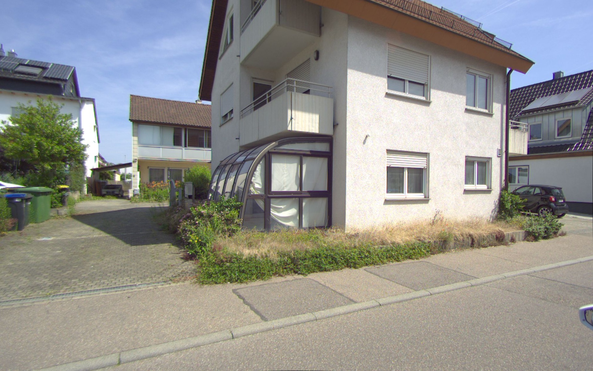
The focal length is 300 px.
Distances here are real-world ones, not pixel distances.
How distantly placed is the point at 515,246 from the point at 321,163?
538 cm

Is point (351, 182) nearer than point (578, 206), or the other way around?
point (351, 182)

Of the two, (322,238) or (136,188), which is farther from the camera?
(136,188)

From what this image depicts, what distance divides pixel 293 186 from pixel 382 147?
2566 millimetres

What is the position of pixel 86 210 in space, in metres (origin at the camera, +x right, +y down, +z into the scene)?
(-8.70, 0.88, 12.44)

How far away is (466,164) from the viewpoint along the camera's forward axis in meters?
10.2

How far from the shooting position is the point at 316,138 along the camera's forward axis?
7775mm

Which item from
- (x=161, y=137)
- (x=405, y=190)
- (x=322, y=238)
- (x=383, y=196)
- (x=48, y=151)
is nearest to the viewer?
(x=322, y=238)

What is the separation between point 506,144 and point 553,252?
18.2 ft

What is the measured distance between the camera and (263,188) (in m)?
7.04

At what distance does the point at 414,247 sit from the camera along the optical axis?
6687 millimetres

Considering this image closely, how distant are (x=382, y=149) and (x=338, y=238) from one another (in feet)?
9.55

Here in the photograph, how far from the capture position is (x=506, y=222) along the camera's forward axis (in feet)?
30.8

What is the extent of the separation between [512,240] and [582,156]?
15.6m

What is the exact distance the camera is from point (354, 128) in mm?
7523

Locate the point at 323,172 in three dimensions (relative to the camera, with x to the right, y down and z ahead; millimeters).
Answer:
(637, -374, 7891)

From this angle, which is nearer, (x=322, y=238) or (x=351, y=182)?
(x=322, y=238)

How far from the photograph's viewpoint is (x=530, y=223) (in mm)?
9225

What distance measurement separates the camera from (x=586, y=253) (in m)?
7.43

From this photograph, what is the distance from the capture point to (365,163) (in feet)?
25.3

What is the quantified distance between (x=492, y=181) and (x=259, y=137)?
26.2ft

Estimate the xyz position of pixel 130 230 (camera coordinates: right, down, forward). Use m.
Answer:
(-4.42, 1.09, 8.00)

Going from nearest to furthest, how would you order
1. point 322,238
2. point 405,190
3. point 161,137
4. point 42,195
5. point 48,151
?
point 322,238
point 405,190
point 42,195
point 48,151
point 161,137
